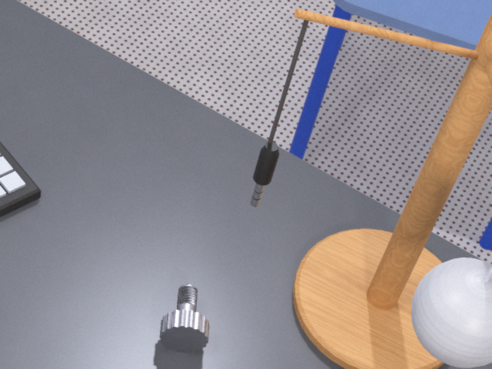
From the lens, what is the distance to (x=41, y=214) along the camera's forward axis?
3.531ft

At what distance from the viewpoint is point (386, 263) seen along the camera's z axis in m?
1.021

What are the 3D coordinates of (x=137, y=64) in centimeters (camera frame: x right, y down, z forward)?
(-20.9, -23.0, 246.0)

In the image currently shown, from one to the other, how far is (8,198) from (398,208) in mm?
1374

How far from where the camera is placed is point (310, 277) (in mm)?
1068

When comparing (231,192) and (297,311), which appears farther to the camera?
(231,192)

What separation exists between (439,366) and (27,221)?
0.361 meters

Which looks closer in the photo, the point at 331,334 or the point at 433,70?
the point at 331,334

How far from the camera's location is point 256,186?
0.905 metres

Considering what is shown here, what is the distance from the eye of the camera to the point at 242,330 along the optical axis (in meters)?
1.039

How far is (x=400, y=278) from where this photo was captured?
1.025 m

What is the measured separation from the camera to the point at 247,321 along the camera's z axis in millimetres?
1045

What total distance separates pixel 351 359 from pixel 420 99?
61.87 inches

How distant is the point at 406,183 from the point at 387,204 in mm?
69

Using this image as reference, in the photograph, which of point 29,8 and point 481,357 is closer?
point 481,357

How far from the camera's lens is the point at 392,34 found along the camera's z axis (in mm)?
813

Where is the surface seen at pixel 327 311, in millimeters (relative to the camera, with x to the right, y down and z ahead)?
(67, 104, 1049)
